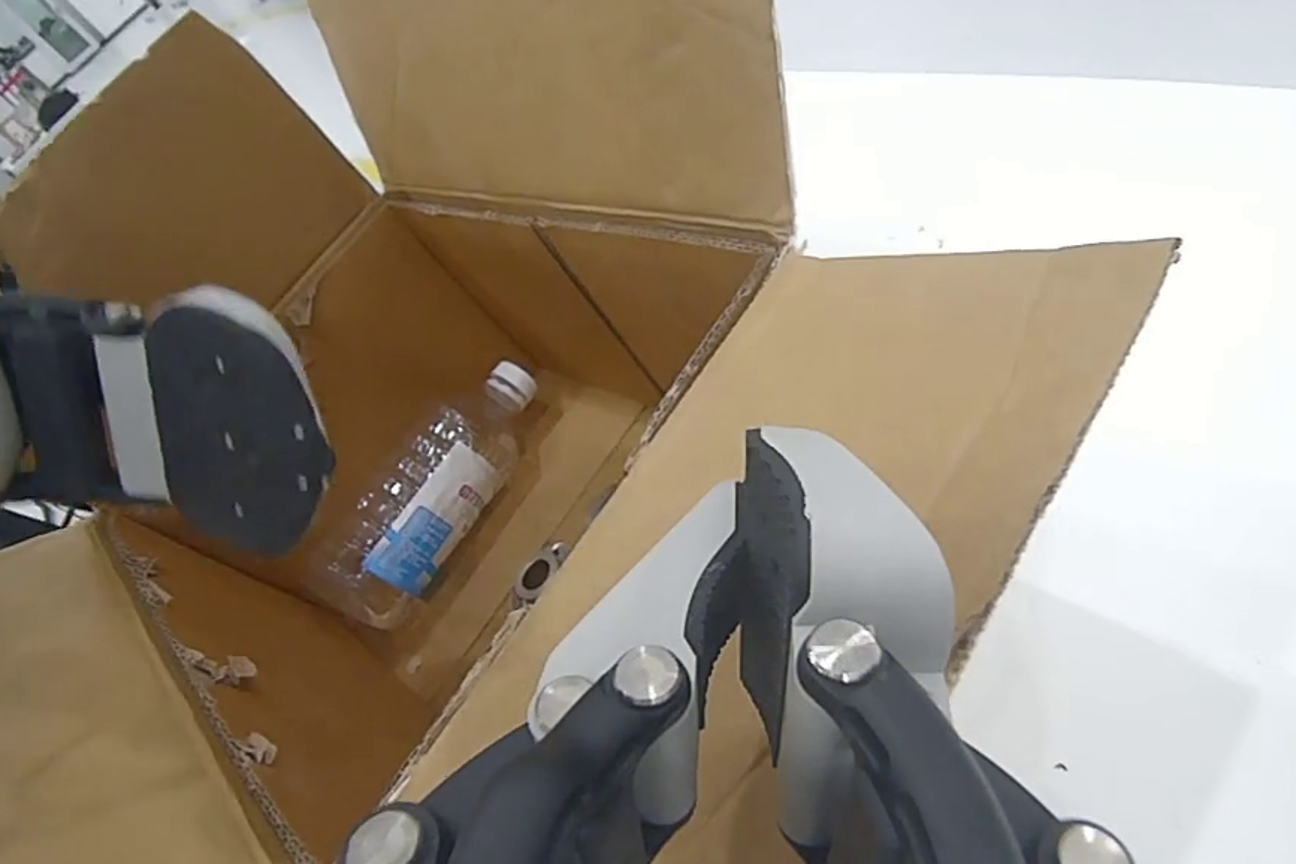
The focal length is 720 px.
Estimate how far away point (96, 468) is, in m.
0.16
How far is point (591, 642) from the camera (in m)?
0.10
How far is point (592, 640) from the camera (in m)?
0.10
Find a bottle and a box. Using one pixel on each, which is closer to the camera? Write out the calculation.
Bottle: at (453, 467), depth ~ 43.4 cm
Box: at (68, 828), depth ~ 19.0 cm
Compare the depths: 19.0 < 43.4
Closer: box
